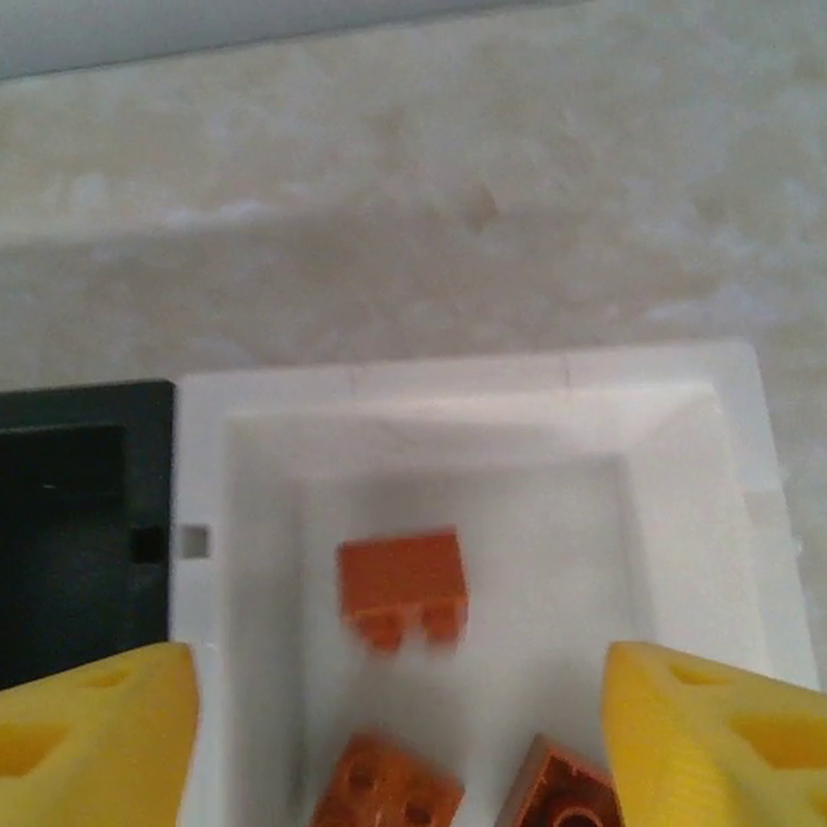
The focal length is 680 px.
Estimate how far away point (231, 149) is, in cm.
24.8
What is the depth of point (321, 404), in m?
0.14
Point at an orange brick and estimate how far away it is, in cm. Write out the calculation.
Location: (402, 584)
Edge pixels: (341, 600), (464, 585)
Size in the image = √((464 − 341)² + (600 − 585)²) = 124 px
Actual size ≈ 3.1 cm
Depth = focal length × actual size ÷ size in the image = 680 × 3.1 ÷ 124 = 17.0 cm
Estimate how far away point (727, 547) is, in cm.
13.5
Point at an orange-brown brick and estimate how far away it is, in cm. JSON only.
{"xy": [383, 788], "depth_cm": 17.1}
